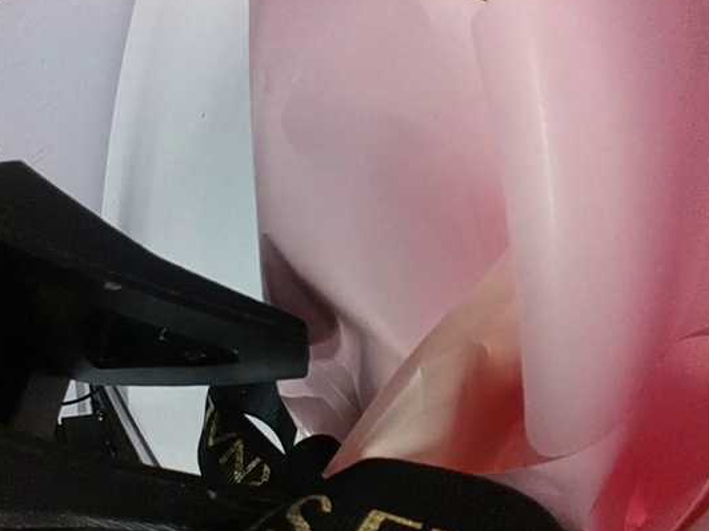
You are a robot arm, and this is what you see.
(1) Pixel 39,363 closer than pixel 144,306?
Solution: nope
(2) Measure how much further back pixel 108,157 is relative to pixel 132,144. Round it. Don't use digits.
Solution: eleven centimetres
(3) What's the camera's distance to pixel 121,330? Round it. Don't use digits.
Solution: eleven centimetres
(4) Can you tell how much farther the camera is from pixel 163,12 than from pixel 181,269? Round it. Don't use digits.
Solution: thirty-two centimetres
(5) Please compute the straight-line distance between pixel 108,157 and pixel 39,363. Round it. Don't use digits.
Solution: fifty-six centimetres
(6) how far between pixel 144,306 and pixel 132,144
Round it. Don't use digits.
Solution: forty-five centimetres
